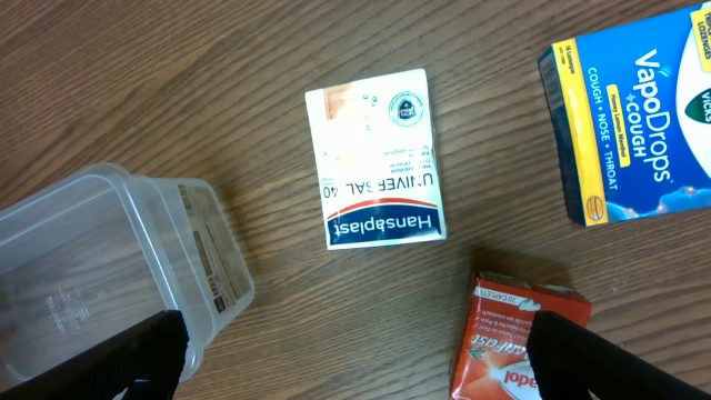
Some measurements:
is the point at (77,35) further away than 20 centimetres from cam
Yes.
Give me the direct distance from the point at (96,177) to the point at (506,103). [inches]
10 inches.
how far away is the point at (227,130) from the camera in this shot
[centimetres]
29 centimetres.
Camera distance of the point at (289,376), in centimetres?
30 centimetres.
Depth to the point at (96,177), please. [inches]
8 inches.
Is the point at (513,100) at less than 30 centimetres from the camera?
Yes.
